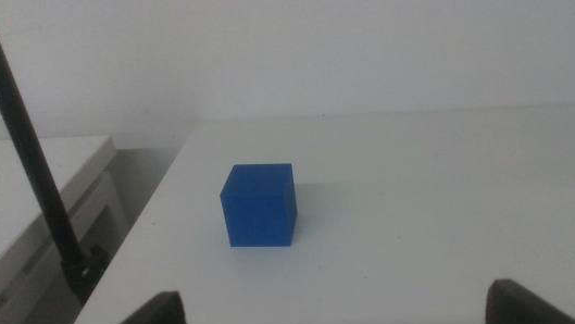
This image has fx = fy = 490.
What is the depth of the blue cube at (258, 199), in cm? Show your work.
Actual size ≈ 6.6 cm
Opposite edges: (258, 164), (258, 246)
Apparent size = 246 − 164 = 82 px
Distance from the camera = focal length × actual size ÷ apparent size = 490 × 6.6 ÷ 82 = 39.4 cm
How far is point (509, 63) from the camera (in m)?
0.595
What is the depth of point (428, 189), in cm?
45.9
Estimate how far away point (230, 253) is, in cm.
39.4
